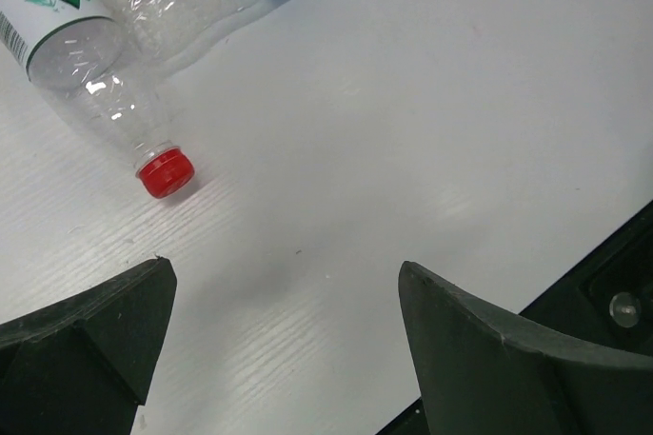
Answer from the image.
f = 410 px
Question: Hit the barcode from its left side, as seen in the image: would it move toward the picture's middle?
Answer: Yes

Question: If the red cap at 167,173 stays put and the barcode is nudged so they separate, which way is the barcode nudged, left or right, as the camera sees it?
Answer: Left

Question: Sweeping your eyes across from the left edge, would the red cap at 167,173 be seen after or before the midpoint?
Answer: Before

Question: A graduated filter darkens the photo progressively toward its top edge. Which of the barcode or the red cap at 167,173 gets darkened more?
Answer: The barcode

